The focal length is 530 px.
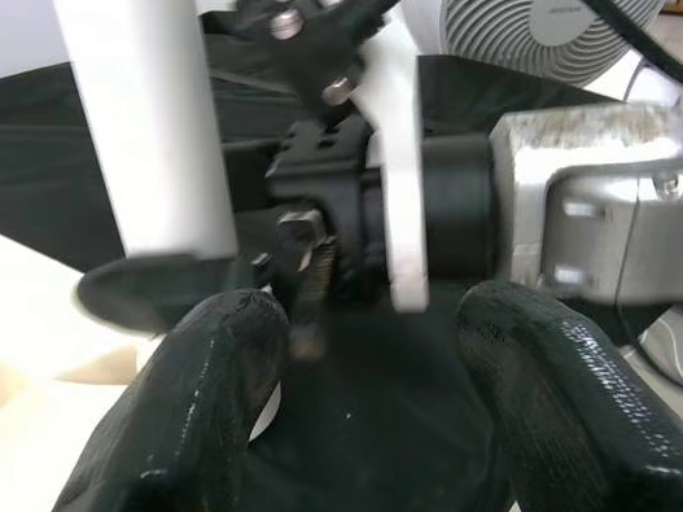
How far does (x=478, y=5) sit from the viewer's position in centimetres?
53.6

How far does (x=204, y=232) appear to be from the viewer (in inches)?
6.88

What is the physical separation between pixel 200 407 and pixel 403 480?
0.482ft

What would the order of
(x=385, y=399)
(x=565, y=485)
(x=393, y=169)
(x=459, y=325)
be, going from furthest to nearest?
(x=385, y=399) → (x=393, y=169) → (x=459, y=325) → (x=565, y=485)

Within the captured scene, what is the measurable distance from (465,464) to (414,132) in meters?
0.123

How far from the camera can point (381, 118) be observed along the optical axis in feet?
0.475

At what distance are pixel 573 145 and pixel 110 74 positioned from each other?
0.132 metres

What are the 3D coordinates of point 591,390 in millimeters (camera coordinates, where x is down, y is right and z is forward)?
(16, 30, 64)

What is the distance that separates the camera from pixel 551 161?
14.4 centimetres

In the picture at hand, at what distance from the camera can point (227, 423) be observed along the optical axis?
0.068 meters

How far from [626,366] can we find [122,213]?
0.152 m

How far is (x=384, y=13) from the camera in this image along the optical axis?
5.06 inches

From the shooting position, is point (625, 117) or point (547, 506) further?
point (625, 117)

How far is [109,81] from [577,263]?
14.5 cm

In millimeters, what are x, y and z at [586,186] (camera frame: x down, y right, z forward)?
(-19, 65, 144)

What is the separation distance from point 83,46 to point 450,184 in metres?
0.112

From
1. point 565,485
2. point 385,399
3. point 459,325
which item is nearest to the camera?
point 565,485

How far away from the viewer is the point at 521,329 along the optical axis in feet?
0.248

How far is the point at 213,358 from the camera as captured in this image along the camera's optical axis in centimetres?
7.0

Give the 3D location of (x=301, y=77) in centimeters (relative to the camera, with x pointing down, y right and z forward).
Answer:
(-4.6, -1.0, 13.7)

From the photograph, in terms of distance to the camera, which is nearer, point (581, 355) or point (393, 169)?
point (581, 355)

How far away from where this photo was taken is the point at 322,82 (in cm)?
13.7

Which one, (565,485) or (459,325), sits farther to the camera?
(459,325)
